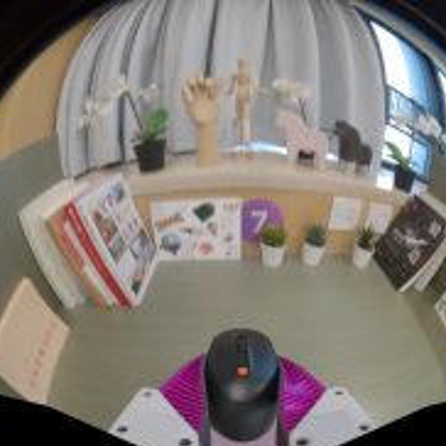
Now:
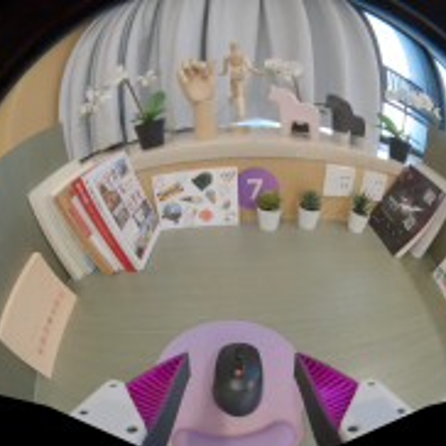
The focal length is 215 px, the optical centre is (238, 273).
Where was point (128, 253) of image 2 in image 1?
[123, 287]
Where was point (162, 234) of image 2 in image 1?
[160, 265]
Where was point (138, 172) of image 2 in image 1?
[136, 198]
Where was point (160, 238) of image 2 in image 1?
[157, 270]
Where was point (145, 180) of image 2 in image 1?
[143, 206]
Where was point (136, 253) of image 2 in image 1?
[131, 288]
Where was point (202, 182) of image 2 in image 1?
[203, 213]
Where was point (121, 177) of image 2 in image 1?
[117, 203]
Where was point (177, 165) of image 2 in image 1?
[178, 193]
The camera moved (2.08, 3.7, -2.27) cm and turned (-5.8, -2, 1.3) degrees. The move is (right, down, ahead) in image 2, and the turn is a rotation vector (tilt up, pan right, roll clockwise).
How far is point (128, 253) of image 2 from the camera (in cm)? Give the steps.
Match in image 1: (123, 287)
Lens distortion: too large to triangulate
Depth ≈ 41.2 cm
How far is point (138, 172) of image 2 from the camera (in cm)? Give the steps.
Match in image 1: (136, 198)
Lens distortion: too large to triangulate
Depth ≈ 45.4 cm
